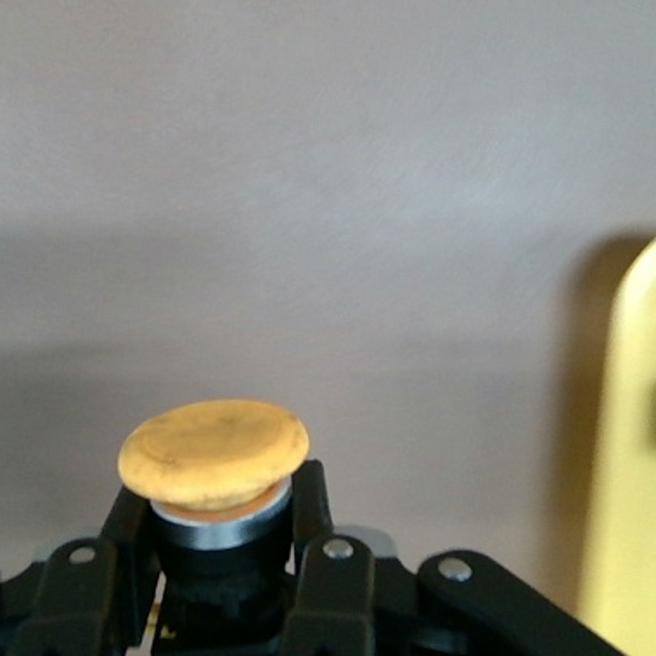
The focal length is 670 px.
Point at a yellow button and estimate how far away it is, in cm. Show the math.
Pixel: (203, 456)
Endpoints: (120, 469), (308, 442)
Size in pixels = √((308 - 120)² + (469 - 442)²) = 190 px
Actual size ≈ 3.8 cm
Depth = focal length · actual size / size in pixels = 670 · 3.8 / 190 = 13.4 cm
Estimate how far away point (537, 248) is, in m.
0.30
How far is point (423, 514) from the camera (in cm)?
29.8
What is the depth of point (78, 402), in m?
0.28
